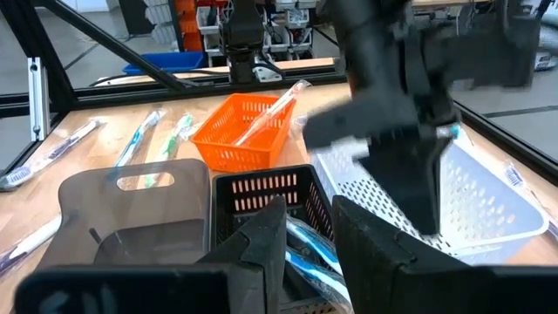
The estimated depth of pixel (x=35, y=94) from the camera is 49.1 cm.
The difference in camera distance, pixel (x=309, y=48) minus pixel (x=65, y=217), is 193.2 cm.
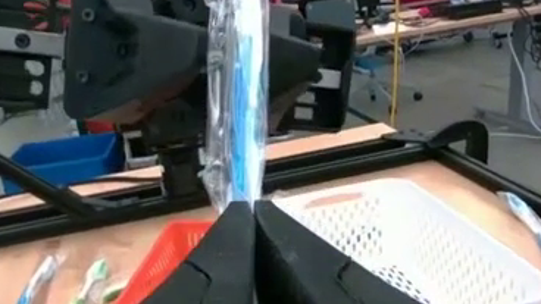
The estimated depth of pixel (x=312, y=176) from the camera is 68.7 cm.
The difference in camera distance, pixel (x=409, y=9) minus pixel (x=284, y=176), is 203.0 cm.
